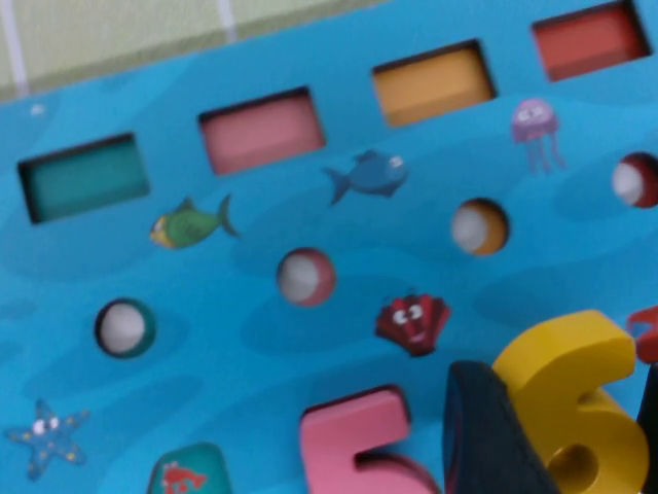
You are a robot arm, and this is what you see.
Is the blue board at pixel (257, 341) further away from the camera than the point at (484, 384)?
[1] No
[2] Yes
2
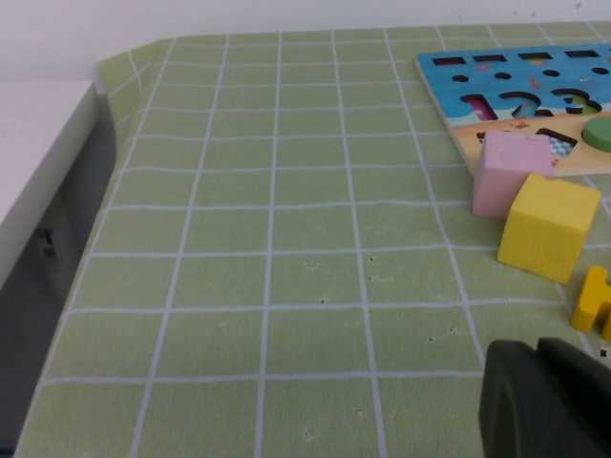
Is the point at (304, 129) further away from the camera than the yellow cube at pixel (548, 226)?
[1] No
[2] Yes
2
